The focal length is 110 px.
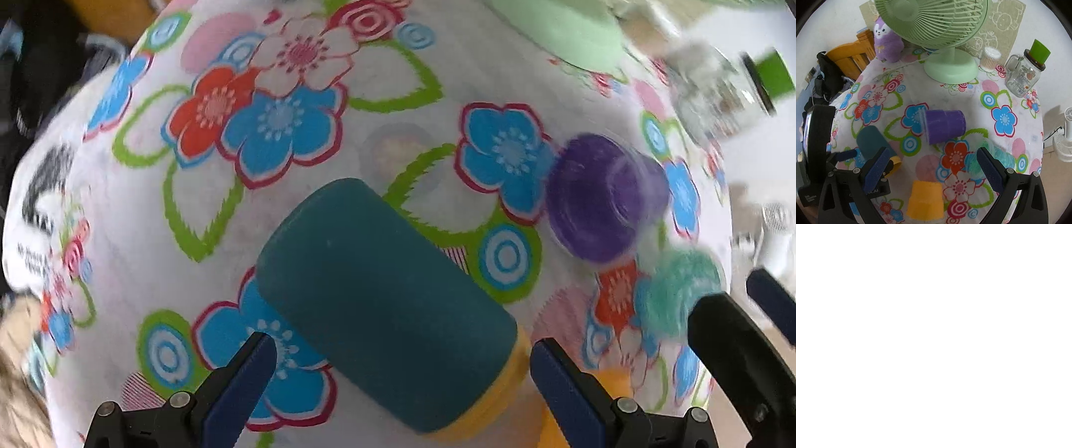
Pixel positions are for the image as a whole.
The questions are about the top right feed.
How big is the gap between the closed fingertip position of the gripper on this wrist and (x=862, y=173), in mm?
89

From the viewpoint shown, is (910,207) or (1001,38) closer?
(910,207)

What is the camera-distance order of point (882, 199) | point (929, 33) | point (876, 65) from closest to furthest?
point (929, 33)
point (882, 199)
point (876, 65)

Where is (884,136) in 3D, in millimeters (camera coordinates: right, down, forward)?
(-120, 46, 238)

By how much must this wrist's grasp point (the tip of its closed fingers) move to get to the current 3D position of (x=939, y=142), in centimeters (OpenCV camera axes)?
(0.9, 0.8, 5.9)

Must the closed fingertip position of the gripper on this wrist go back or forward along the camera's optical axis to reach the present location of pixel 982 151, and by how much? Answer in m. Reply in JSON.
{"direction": "back", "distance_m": 0.030}

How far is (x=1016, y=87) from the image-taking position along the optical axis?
0.759 ft

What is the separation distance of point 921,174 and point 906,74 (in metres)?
0.288

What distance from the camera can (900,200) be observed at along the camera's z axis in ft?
0.580

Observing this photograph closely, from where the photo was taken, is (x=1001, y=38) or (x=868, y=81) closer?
(x=1001, y=38)

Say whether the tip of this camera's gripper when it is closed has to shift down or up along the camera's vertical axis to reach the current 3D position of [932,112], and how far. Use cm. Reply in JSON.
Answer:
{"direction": "up", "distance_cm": 4.6}

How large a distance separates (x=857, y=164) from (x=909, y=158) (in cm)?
15.6

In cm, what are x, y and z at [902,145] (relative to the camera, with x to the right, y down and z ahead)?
(-7.0, 6.3, 22.7)

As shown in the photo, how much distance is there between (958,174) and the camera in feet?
0.638

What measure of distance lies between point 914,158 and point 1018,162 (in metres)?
0.255

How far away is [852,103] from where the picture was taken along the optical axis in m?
0.291

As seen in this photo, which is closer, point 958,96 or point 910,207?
point 910,207

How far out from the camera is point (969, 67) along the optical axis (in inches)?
11.07

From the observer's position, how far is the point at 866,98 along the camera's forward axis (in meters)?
0.293

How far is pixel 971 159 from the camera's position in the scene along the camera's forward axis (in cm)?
20.4

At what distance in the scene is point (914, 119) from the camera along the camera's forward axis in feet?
0.820

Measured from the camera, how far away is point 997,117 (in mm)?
235

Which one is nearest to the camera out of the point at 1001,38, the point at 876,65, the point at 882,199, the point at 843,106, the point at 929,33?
the point at 929,33

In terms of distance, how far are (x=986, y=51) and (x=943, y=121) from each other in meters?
0.257

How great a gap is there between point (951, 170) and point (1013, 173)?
158mm

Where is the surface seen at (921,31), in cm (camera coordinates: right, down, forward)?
(-1.9, -13.9, 12.9)

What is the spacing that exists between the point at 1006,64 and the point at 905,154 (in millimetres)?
413
